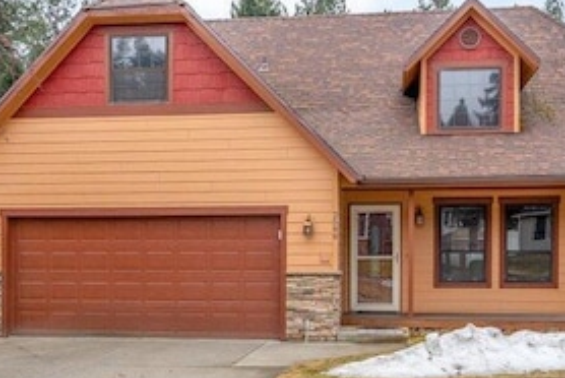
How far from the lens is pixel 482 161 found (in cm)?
1400

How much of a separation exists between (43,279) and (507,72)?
8.92m

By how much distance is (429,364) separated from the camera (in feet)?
31.0

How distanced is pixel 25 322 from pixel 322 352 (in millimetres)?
5367

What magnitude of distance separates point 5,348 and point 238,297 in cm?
375

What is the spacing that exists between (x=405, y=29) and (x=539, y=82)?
11.2ft

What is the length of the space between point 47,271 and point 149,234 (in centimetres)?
192

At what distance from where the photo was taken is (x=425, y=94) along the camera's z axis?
49.1 feet

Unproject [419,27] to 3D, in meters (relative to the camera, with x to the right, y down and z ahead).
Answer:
(3.03, -3.54, 18.45)

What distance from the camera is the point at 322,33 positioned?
1842 centimetres

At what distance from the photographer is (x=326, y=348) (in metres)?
12.2

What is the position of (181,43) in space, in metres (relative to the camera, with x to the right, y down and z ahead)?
(-1.65, -2.36, 13.55)

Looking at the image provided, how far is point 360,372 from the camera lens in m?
9.42

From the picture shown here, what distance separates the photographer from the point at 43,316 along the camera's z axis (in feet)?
45.1

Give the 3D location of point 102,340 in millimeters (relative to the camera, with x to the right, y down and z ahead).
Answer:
(-2942, 2479, 13129)

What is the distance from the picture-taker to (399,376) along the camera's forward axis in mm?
9060

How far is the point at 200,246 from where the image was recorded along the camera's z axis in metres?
13.5

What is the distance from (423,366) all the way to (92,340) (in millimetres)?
6041
